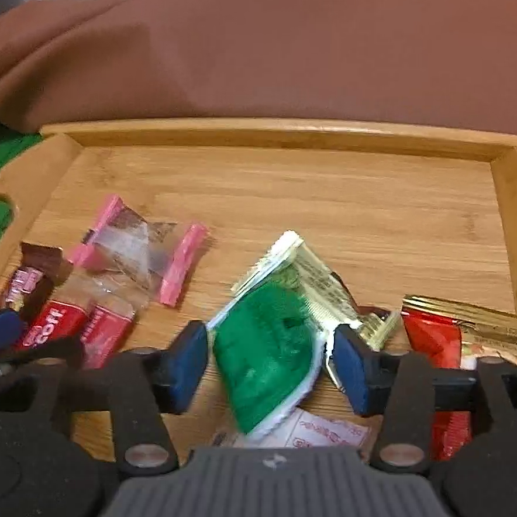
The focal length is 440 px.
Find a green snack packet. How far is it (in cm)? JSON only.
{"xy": [266, 342], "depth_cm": 14.2}
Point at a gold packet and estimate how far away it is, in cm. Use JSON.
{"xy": [487, 331], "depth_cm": 14.8}
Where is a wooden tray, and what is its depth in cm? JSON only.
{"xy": [406, 210], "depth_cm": 23.5}
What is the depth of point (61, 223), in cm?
26.4
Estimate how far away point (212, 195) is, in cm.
26.1
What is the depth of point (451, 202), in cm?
23.6
